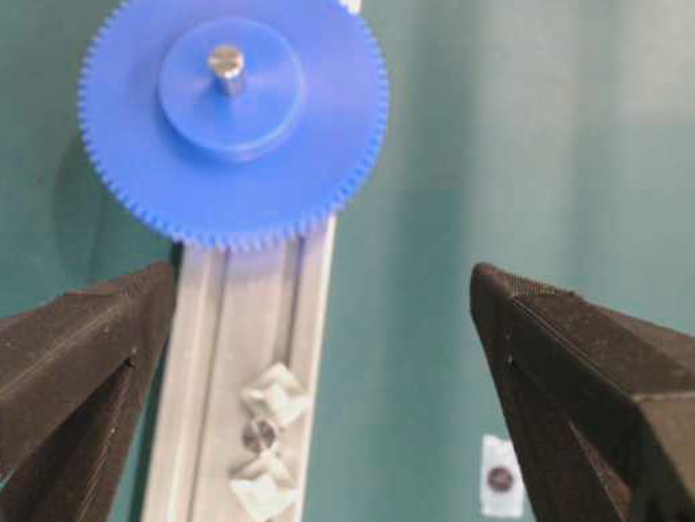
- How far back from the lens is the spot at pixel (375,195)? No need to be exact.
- From the viewpoint of this photo, the spot at pixel (375,195) is 36 centimetres away.
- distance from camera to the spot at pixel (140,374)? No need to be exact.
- The spot at pixel (140,374) appears at a camera distance of 15 centimetres.
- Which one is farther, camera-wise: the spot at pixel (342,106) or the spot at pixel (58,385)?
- Between the spot at pixel (342,106) and the spot at pixel (58,385), the object deeper in the scene is the spot at pixel (342,106).
